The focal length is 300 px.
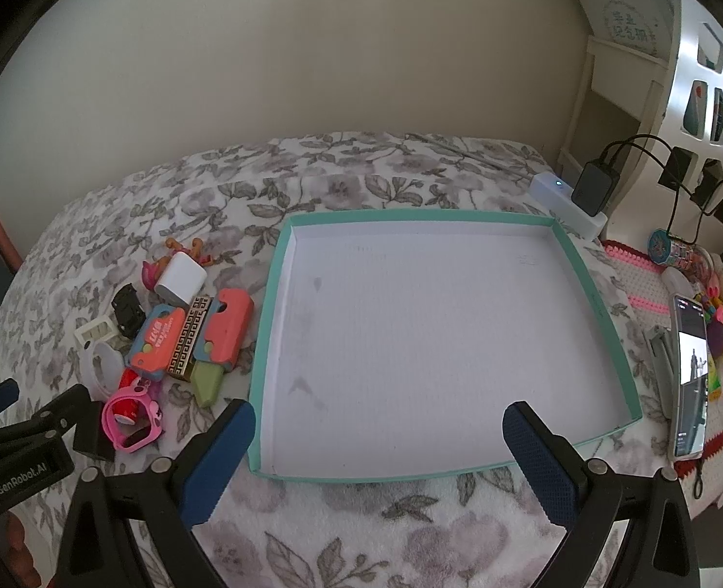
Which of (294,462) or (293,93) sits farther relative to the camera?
(293,93)

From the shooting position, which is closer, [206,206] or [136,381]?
[136,381]

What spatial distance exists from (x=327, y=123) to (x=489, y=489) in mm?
571

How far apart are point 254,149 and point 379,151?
0.222 metres

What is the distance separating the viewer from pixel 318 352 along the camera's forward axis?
221 mm

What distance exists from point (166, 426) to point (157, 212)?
33.5cm

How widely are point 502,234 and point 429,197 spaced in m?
0.097

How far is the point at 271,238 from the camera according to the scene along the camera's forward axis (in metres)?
0.306

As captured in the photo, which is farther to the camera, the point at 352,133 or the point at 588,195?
the point at 352,133

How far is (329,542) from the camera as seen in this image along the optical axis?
0.138m

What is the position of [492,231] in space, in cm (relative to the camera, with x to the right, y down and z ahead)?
(13.6, -6.7, 28.7)

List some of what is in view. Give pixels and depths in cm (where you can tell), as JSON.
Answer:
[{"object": "black adapter", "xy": [594, 188], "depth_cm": 25.5}, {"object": "teal-rimmed white tray", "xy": [599, 302], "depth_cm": 20.6}, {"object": "phone", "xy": [689, 380]}]

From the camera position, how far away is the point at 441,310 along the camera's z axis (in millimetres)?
238

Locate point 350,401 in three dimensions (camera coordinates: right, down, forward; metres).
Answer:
(-0.008, 0.074, 0.197)

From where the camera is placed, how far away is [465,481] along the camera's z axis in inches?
6.20

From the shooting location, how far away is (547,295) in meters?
0.241

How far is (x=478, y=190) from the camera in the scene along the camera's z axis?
344 millimetres

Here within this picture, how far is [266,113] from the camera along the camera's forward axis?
46.6cm
